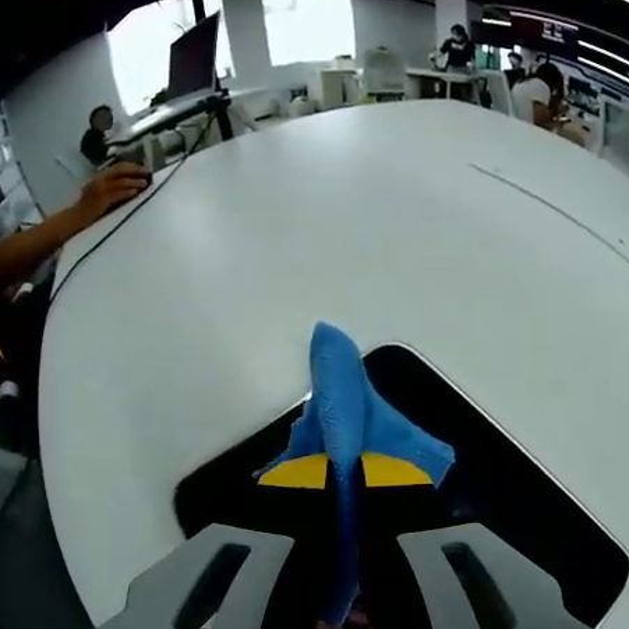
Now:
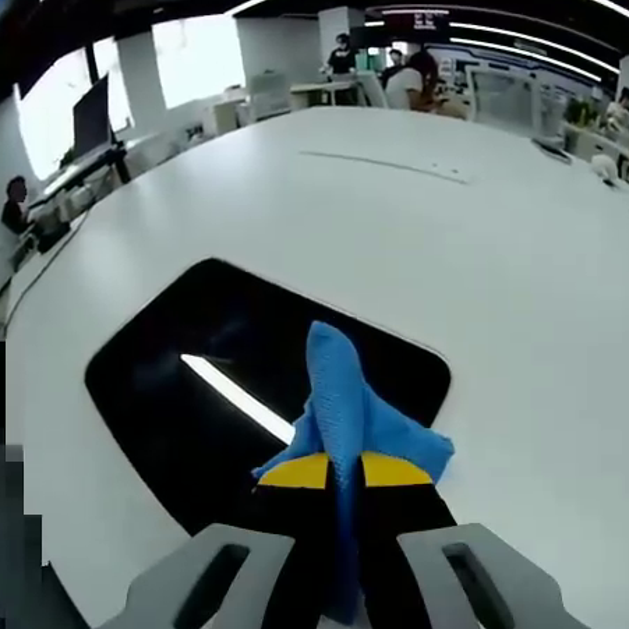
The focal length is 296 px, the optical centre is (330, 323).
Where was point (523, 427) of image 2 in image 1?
out of view
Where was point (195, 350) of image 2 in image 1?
hidden
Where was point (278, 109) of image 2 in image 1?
[390, 88]
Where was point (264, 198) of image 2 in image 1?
[452, 233]
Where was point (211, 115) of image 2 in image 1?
[317, 80]
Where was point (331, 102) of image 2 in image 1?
[446, 93]
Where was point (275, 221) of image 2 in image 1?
[482, 289]
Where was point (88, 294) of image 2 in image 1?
[169, 317]
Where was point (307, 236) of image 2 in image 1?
[532, 340]
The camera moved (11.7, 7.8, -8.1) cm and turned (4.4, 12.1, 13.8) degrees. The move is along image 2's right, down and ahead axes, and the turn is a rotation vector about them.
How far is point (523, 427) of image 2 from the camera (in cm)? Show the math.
In image 1: out of view, so can't triangulate
Depth by eye ≈ 13.0 cm
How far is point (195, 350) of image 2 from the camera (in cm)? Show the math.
In image 1: hidden, so can't triangulate
Depth by eye ≈ 18.0 cm
